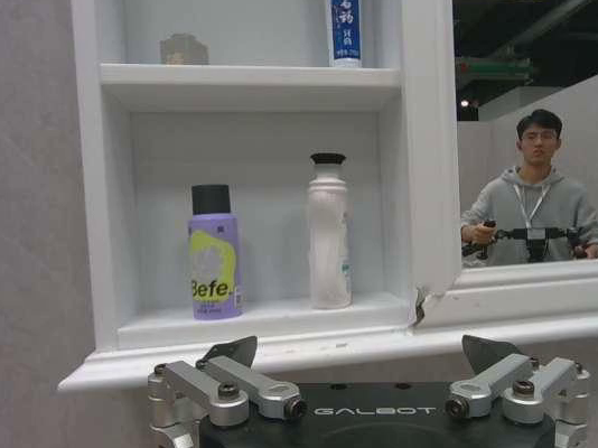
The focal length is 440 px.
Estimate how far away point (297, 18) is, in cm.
44.9
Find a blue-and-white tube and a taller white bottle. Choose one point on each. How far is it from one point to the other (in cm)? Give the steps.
Blue-and-white tube: at (344, 15), depth ≈ 41.6 cm
Taller white bottle: at (330, 234), depth ≈ 39.8 cm
Gap in the image plane ≈ 20.9 cm
Depth gap = 41.6 - 39.8 = 1.8 cm
Total distance = sqrt(gap in the image plane^2 + depth gap^2) = sqrt(20.9^2 + 1.8^2) = 21.0 cm
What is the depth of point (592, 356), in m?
0.536
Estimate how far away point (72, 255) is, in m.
0.422
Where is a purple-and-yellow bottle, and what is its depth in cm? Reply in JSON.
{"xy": [214, 254], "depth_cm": 37.8}
